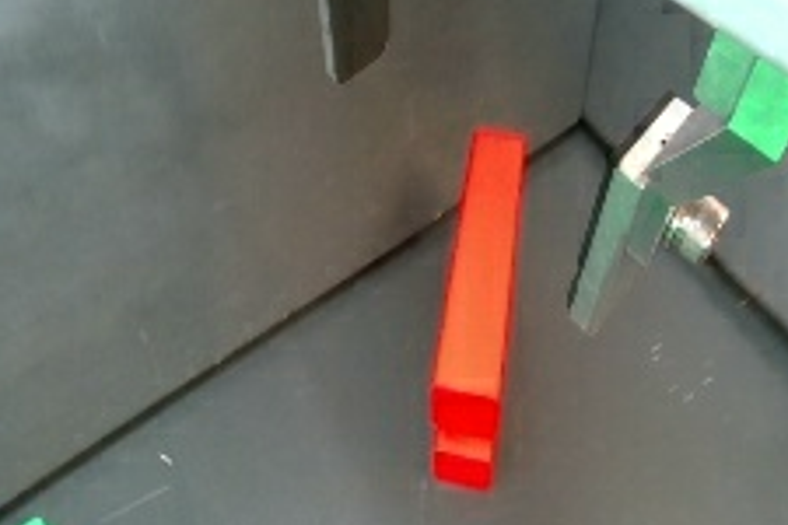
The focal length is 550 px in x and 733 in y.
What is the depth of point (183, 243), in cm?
24.8
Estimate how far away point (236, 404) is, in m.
0.257
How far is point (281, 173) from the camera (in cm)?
26.3
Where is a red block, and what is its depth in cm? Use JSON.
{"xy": [467, 386], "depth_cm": 18.7}
